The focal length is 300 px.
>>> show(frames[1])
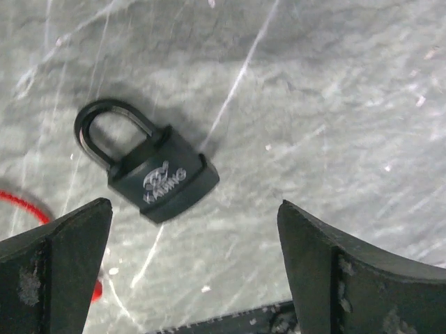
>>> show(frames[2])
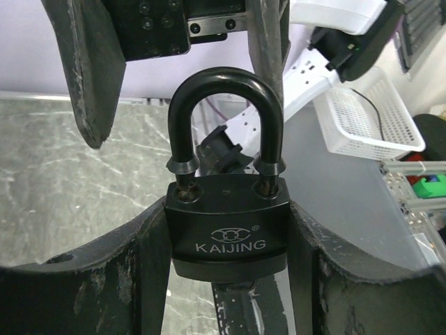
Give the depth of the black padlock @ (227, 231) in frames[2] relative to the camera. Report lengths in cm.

12.2 centimeters or so.

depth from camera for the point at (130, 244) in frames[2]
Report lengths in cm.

Roughly 8.9 centimeters.

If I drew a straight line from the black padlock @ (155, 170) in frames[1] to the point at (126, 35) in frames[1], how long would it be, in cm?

The distance is about 7.5 centimeters.

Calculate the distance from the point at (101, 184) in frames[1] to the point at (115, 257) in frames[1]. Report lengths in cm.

Just about 8.1 centimeters.

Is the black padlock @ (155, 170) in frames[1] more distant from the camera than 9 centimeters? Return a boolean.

True

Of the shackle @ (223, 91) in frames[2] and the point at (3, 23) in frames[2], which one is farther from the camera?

It would be the point at (3, 23) in frames[2].

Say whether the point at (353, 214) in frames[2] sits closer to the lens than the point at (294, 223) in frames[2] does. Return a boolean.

False

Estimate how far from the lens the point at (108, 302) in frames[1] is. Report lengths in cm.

Close to 28.7 centimeters.

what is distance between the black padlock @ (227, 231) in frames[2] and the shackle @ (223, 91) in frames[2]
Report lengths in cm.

approx 5.5 centimeters

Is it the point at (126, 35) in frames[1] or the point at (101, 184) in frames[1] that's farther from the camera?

The point at (101, 184) in frames[1] is farther.

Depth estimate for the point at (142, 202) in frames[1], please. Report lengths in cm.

Approximately 18.9 centimeters.

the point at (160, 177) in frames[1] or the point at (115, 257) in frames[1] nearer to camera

The point at (160, 177) in frames[1], it seems.

